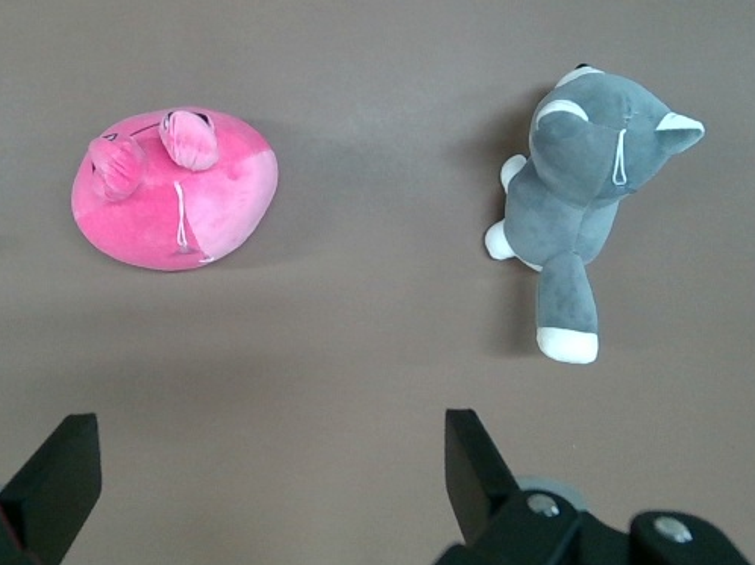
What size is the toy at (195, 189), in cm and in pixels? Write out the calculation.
True size ≈ 17.6 cm
Edges: (73, 189), (275, 189)
Apparent size = 275 − 73 = 202 px
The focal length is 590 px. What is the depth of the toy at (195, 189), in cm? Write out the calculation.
Distance = focal length × true size ÷ apparent size = 590 × 17.6 ÷ 202 = 51.4 cm
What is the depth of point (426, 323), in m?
0.63
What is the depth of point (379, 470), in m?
0.63
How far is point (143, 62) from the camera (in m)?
0.62
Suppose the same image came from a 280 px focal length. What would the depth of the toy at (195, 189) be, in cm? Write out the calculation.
Distance = focal length × true size ÷ apparent size = 280 × 17.6 ÷ 202 = 24.4 cm
